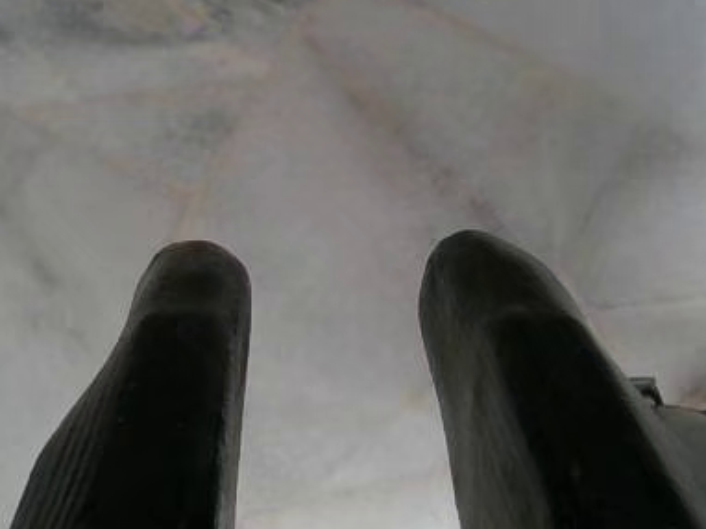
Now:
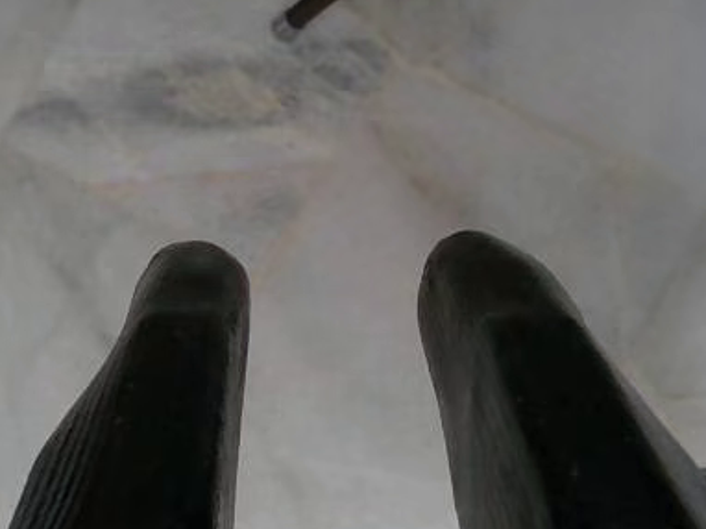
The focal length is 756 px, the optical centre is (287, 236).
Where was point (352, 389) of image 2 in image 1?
[292, 309]
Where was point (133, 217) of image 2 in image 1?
[62, 140]
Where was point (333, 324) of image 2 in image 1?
[272, 245]
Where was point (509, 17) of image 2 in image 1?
out of view
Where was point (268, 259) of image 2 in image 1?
[204, 181]
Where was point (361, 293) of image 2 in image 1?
[299, 213]
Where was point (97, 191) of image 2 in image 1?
[21, 113]
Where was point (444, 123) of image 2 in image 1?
[381, 36]
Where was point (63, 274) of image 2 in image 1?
out of view
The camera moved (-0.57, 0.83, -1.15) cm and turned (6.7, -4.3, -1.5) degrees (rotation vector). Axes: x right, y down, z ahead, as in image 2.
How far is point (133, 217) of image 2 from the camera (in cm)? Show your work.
Match in image 1: (62, 140)
Lens distortion: small
Without the rotation = (62, 140) rotated by (-6.7, 4.3, 1.5) degrees = (126, 225)
Disparity in y = 225 - 217 = 8 px, too small to triangulate
Depth ≈ 73.3 cm
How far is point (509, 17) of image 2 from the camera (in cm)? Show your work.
Match in image 1: out of view, so can't triangulate
Depth ≈ 67.5 cm
